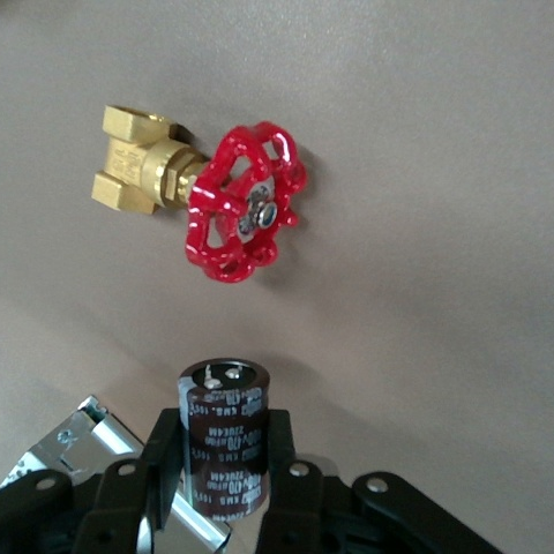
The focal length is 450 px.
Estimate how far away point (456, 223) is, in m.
0.15
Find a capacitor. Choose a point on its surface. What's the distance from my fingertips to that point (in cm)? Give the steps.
Where the fingertips would meet: at (223, 450), depth ≈ 16.4 cm
Capacitor: at (222, 433), depth ≈ 13.8 cm
Forward = object depth - fingertip depth = 13.8 - 16.4 = -2.6 cm
Right of the fingertips ≈ 0.1 cm
Down from the fingertips ≈ -1.5 cm
Straight-line distance = sqrt(forward^2 + right^2 + down^2) = sqrt((-2.6)^2 + 0.1^2 + (-1.5)^2) = 3.0 cm
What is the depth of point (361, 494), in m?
0.11
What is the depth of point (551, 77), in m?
0.13
